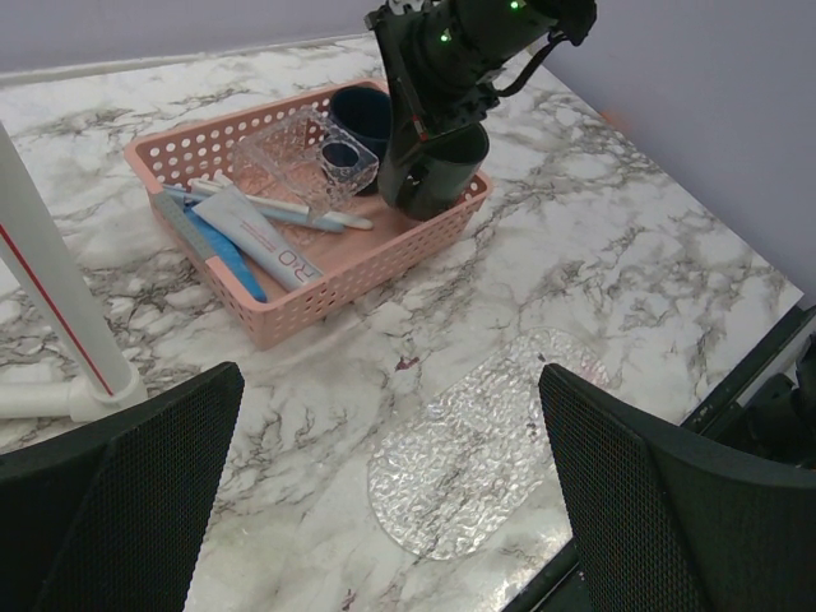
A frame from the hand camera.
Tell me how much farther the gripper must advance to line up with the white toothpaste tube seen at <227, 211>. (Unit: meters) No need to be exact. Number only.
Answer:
0.30
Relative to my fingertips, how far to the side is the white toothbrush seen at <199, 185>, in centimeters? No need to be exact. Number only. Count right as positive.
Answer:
-20
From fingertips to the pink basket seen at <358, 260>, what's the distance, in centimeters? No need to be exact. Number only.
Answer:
30
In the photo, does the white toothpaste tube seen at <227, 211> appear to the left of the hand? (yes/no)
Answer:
Yes
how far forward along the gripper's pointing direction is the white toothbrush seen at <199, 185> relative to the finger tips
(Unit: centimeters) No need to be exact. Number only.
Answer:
33
